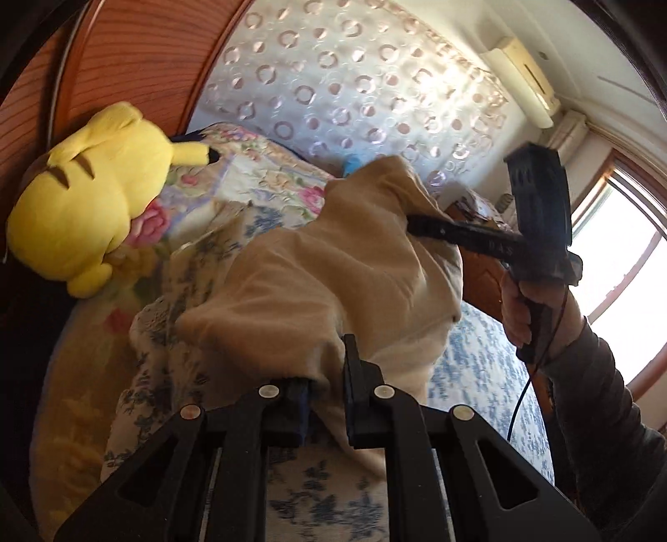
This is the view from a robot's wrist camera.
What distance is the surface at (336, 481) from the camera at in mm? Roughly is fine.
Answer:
122 millimeters
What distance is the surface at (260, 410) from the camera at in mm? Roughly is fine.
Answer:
68 millimeters
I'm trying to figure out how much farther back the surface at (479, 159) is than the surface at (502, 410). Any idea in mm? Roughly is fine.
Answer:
1454 millimeters
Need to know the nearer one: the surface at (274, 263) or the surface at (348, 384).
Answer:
the surface at (348, 384)
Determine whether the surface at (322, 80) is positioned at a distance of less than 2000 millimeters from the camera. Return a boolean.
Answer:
true
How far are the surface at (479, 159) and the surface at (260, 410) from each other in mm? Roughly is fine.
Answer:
2370 millimeters
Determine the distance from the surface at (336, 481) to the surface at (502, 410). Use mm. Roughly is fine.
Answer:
307 millimeters
